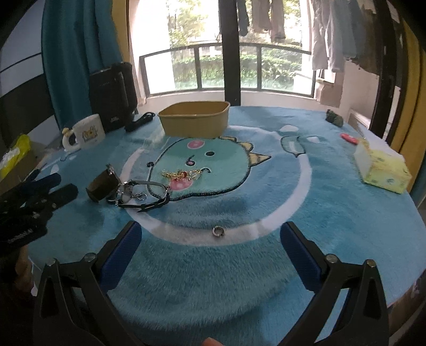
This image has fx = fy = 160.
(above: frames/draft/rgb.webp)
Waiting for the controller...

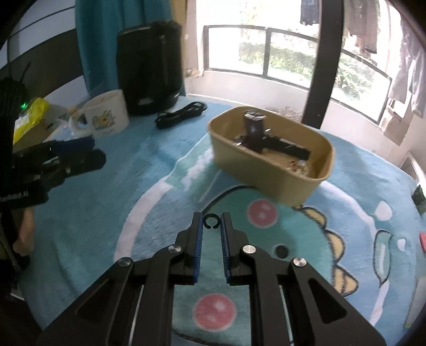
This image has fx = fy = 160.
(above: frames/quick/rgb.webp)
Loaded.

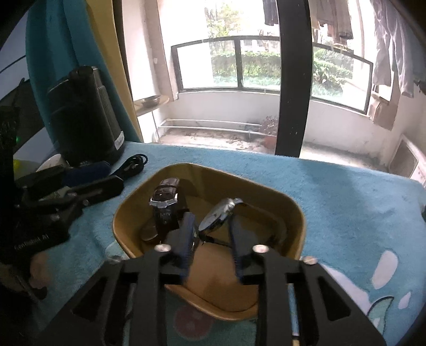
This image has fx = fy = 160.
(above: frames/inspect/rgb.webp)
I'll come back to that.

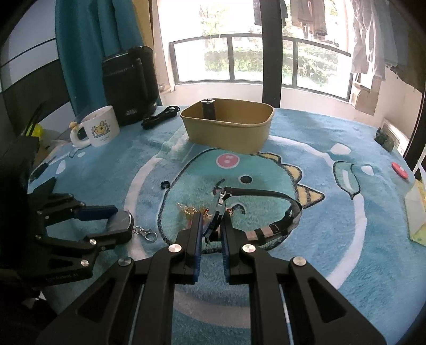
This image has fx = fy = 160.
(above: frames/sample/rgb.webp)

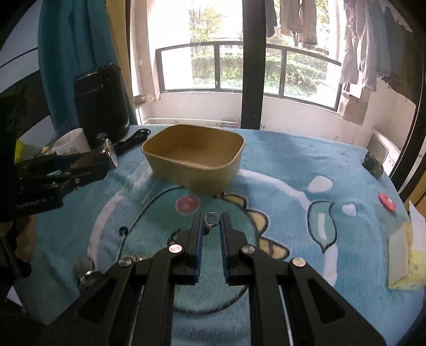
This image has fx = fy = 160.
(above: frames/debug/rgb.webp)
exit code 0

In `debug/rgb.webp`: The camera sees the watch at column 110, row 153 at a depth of 0.159 metres.
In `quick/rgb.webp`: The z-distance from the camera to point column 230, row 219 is 0.108 metres.
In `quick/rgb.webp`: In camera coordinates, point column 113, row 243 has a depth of 0.145 metres.
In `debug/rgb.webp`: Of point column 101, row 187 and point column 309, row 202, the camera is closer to point column 309, row 202.
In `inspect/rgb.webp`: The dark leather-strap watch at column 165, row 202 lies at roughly 0.125 metres from the camera.
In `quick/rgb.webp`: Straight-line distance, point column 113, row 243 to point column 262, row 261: 0.156 metres.
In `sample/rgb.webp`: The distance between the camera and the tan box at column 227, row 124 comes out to 0.233 metres.
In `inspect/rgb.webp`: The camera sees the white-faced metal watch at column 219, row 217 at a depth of 0.117 metres.
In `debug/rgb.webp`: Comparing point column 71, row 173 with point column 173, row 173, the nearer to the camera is point column 71, row 173.
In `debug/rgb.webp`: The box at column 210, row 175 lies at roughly 0.211 metres from the camera.
